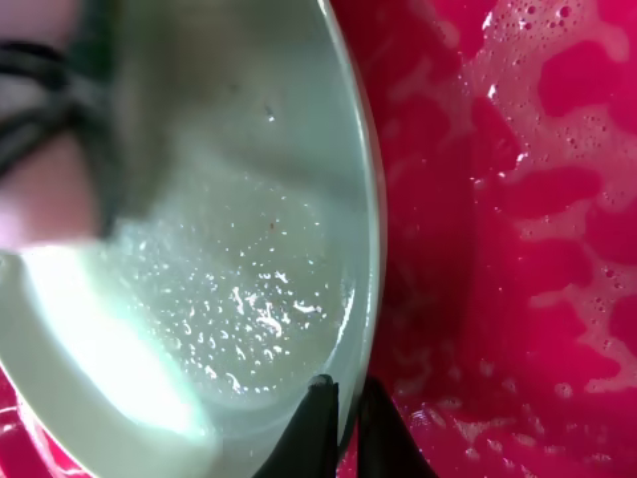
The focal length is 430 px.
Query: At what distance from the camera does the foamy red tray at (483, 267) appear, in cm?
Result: 8.5 centimetres
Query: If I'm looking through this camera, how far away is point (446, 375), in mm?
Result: 95 millimetres
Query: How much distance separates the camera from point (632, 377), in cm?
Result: 7.4 centimetres
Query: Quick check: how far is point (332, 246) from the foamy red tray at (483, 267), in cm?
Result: 3.6 centimetres
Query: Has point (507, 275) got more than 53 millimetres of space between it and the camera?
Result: yes
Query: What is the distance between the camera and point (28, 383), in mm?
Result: 179 millimetres
